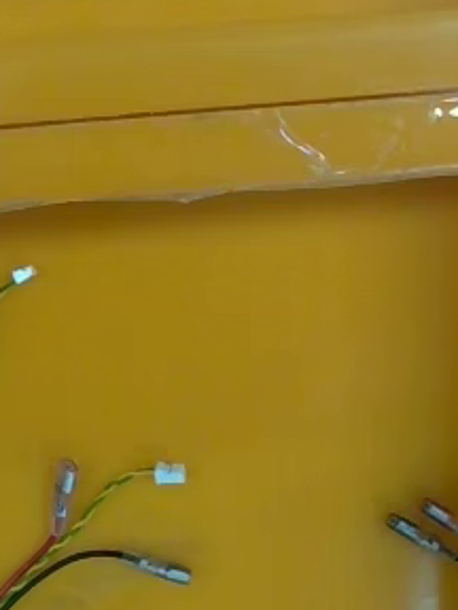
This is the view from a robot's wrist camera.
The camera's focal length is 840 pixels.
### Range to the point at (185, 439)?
About 24.8 cm.

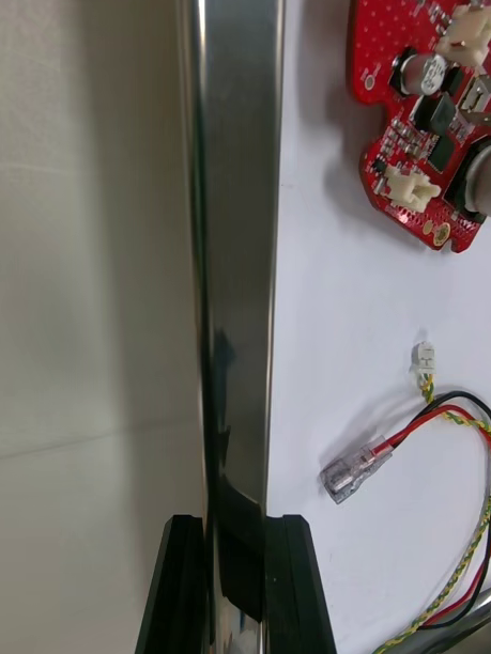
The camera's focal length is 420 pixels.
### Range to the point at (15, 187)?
About 9.2 cm.

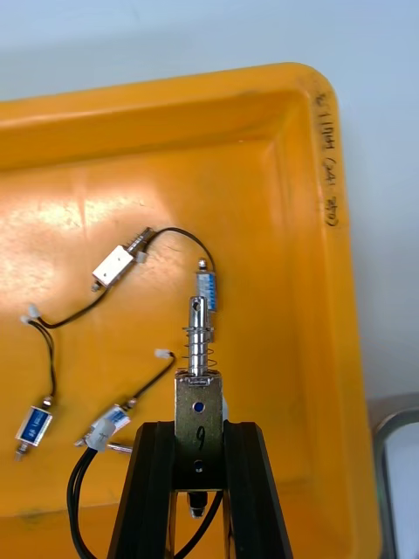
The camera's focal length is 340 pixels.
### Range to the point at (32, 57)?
About 25.4 cm.

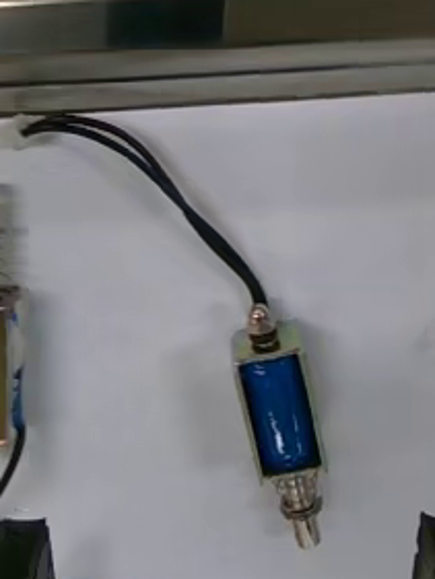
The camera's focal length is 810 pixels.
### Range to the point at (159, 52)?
About 13.7 cm.

